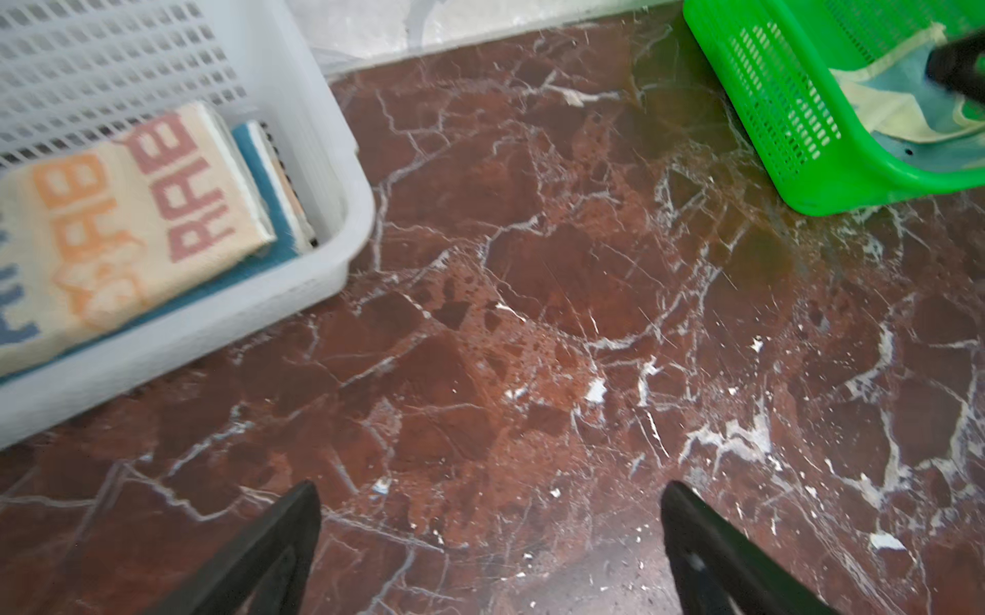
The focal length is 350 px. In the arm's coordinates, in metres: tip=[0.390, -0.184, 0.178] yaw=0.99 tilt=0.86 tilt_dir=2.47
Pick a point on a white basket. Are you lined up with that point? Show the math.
White basket: pixel (100, 62)
Going straight down, the gripper lands at: (462, 475)
Error right in the picture ~ -0.277 m
Error up in the picture ~ 0.264 m
Picture right, in the arm's axes = (cos(yaw), sin(yaw)) = (cos(0.99), sin(0.99)) = (0.549, 0.836)
Picture up, in the arm's axes = (-sin(yaw), cos(yaw)) = (-0.836, 0.549)
Move = error right * picture right + error up * picture up = -0.277 * (0.549, 0.836) + 0.264 * (-0.836, 0.549) = (-0.373, -0.087) m
Target = tip + move = (0.390, -0.184) + (-0.373, -0.087) = (0.017, -0.271) m
Distance to move = sqrt((-0.373)**2 + (-0.087)**2) = 0.383 m
Lined up (within 0.02 m)? 0.383 >= 0.02, so no
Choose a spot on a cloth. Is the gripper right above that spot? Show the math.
Cloth: pixel (128, 219)
Going straight down, the gripper lands at: (462, 475)
Error right in the picture ~ -0.242 m
Error up in the picture ~ 0.158 m
Picture right, in the arm's axes = (cos(yaw), sin(yaw)) = (cos(0.99), sin(0.99)) = (0.549, 0.836)
Picture up, in the arm's axes = (-sin(yaw), cos(yaw)) = (-0.836, 0.549)
Move = error right * picture right + error up * picture up = -0.242 * (0.549, 0.836) + 0.158 * (-0.836, 0.549) = (-0.265, -0.116) m
Target = tip + move = (0.390, -0.184) + (-0.265, -0.116) = (0.125, -0.300) m
Distance to move = sqrt((-0.265)**2 + (-0.116)**2) = 0.289 m
Lined up (within 0.02 m)? 0.289 >= 0.02, so no
